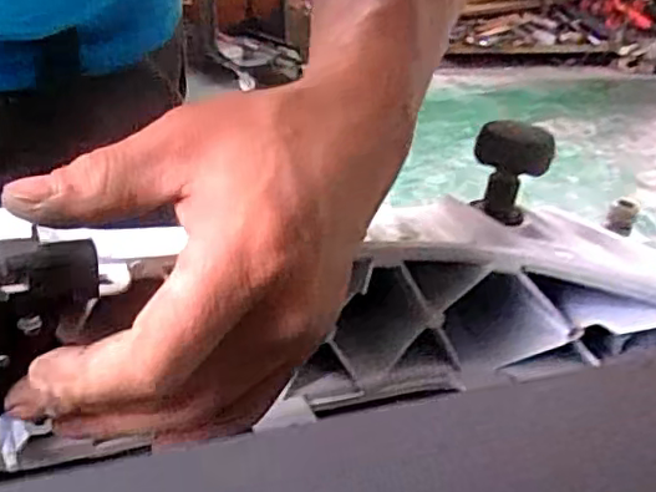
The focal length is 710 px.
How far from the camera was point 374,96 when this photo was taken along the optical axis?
0.264 metres

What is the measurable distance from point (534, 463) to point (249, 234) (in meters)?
0.230

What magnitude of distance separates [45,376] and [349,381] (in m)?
0.146

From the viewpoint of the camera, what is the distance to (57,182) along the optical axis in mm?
212

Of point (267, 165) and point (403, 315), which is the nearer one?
point (267, 165)

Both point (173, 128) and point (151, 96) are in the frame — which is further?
point (151, 96)

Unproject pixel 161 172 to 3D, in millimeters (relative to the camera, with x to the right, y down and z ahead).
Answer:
(-53, -23, 221)

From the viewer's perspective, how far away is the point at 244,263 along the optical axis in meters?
0.200

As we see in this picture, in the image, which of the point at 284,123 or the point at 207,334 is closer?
the point at 207,334

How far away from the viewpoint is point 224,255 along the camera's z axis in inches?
7.82

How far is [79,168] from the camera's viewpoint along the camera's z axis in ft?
0.709

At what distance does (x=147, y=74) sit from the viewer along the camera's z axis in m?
0.510

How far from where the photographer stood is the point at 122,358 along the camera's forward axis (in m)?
0.192

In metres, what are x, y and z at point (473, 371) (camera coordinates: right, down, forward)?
(0.064, 0.057, 0.336)

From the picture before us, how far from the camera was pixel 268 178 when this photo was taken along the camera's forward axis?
21.2 cm

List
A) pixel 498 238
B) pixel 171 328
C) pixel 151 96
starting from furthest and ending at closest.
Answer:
pixel 151 96, pixel 498 238, pixel 171 328

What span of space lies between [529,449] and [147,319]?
0.242m

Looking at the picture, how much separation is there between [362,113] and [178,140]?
0.226 ft

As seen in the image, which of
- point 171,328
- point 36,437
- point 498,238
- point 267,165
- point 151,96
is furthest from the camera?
point 151,96

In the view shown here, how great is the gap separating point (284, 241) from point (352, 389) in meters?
0.126

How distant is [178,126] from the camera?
0.223m

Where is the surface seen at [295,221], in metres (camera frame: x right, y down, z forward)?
(-0.010, -0.007, 0.212)

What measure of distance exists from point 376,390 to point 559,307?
0.087 metres
